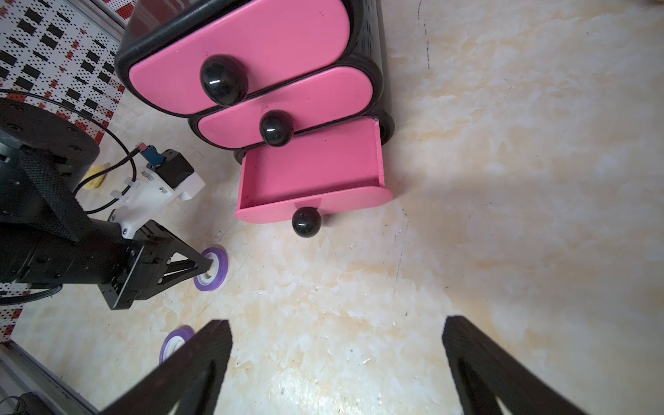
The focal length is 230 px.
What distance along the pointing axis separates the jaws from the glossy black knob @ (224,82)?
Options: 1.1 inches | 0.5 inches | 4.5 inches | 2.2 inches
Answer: 4.5 inches
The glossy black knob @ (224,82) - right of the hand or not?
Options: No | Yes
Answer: No
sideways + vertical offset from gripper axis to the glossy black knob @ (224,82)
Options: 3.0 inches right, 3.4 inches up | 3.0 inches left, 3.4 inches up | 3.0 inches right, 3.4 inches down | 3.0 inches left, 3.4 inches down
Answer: 3.0 inches left, 3.4 inches up
